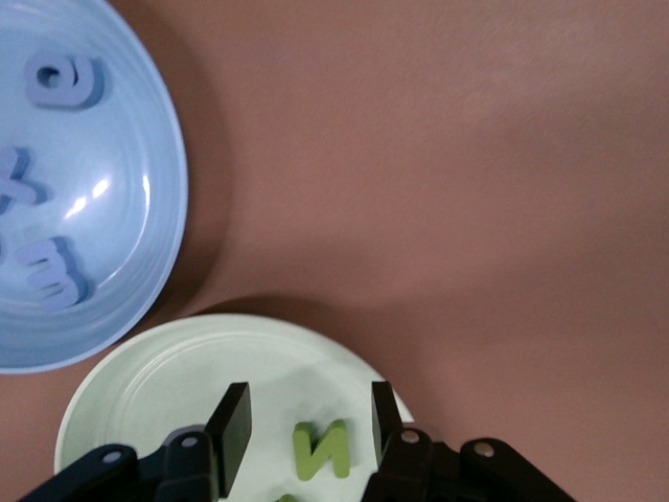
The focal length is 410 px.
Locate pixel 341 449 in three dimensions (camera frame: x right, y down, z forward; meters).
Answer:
(0.002, 0.107, 0.218)

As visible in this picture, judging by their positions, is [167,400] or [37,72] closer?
[37,72]

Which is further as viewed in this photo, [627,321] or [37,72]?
[627,321]

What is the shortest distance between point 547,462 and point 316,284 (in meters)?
0.166

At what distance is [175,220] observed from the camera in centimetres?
18.8

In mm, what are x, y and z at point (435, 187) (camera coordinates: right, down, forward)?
(49, -32, 202)

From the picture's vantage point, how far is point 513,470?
98mm

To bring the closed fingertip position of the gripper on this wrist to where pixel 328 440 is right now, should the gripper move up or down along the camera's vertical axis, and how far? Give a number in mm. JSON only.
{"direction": "down", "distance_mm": 42}

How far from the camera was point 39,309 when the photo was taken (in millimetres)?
218

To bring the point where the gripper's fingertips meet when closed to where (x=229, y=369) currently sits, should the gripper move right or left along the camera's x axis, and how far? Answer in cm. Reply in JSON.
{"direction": "left", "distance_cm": 4.8}

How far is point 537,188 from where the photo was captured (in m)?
0.200

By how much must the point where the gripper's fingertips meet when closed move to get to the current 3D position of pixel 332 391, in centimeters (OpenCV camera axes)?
(0.9, 1.6, 5.6)

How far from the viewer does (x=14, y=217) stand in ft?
0.682

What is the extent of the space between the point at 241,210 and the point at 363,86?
8.7 centimetres

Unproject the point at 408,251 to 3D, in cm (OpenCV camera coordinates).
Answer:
(3.7, -0.1, 20.9)

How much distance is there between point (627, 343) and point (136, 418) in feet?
0.892

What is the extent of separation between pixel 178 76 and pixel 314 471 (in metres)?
0.219

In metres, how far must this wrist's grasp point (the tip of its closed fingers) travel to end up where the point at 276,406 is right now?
0.069

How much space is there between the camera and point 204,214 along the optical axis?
0.691 ft

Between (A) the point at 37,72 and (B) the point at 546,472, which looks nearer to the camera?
(A) the point at 37,72

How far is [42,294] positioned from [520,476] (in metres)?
0.237

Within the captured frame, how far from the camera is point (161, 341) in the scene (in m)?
0.206

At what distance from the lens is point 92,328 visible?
0.683 feet

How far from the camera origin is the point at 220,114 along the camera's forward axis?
20.1cm

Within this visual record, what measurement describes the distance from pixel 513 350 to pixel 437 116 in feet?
0.423
